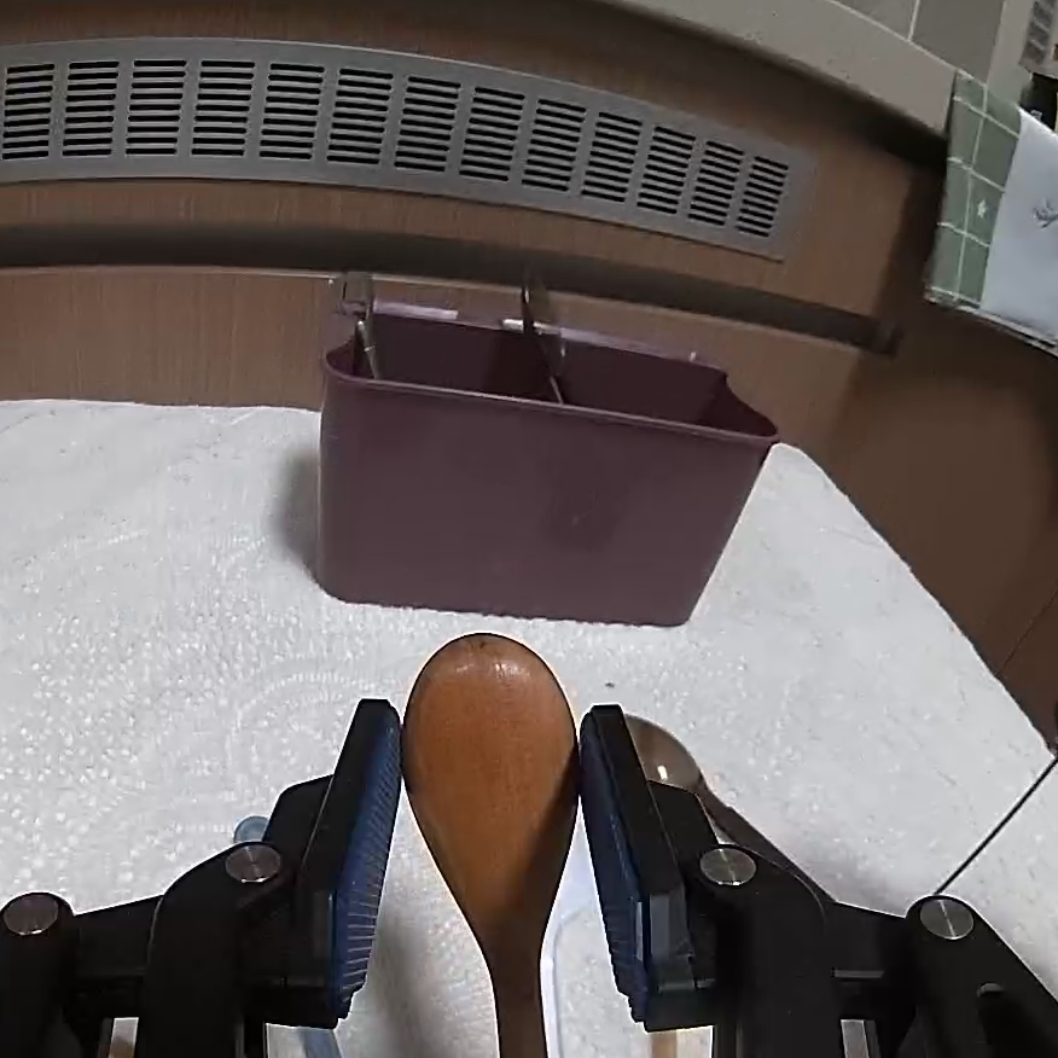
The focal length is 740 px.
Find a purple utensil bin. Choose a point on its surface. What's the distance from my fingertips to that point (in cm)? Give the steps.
Where the fingertips would meet: pixel (484, 722), depth ≈ 13.1 cm
Purple utensil bin: pixel (466, 488), depth ≈ 29.0 cm
Forward = object depth - fingertip depth = 29.0 - 13.1 = 15.9 cm
Right of the fingertips ≈ -0.7 cm
Down from the fingertips ≈ -5.0 cm
Straight-line distance = √(forward² + right² + down²) = √(15.9² + (-0.7)² + (-5.0)²) = 16.7 cm
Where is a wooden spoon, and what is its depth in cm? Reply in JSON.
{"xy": [486, 727], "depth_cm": 11.4}
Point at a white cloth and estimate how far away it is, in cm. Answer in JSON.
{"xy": [83, 657], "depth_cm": 25.7}
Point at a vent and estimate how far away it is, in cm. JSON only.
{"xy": [91, 106], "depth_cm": 31.1}
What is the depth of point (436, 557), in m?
0.309
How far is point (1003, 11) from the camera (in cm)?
69.7
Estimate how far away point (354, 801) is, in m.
0.093
